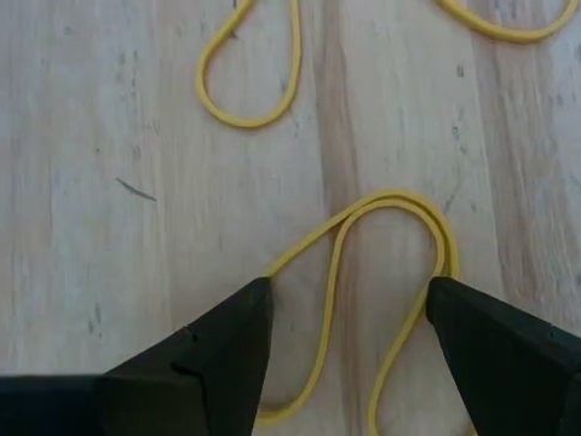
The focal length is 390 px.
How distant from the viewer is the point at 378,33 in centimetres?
10.8

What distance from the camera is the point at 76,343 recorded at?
0.113m

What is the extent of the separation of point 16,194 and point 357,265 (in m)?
0.099

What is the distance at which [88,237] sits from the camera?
11.4cm

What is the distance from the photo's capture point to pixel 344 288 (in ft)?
0.349

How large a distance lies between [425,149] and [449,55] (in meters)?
0.027

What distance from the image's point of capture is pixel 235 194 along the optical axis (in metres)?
0.111

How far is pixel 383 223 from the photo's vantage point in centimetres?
10.6

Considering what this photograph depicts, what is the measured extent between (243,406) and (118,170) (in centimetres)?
7.3

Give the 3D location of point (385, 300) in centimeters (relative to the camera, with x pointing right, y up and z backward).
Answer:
(2.6, -2.3, -10.5)

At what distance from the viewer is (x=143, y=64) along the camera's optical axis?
0.115 m

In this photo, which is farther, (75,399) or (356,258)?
(356,258)

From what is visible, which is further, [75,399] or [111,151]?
[111,151]

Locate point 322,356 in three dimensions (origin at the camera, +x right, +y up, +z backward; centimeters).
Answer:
(0.9, -3.8, -10.5)

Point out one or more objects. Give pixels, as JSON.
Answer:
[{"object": "yellow rubber band", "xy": [332, 286]}]

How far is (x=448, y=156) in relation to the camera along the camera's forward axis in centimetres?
10.5

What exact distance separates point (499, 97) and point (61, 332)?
0.454 ft
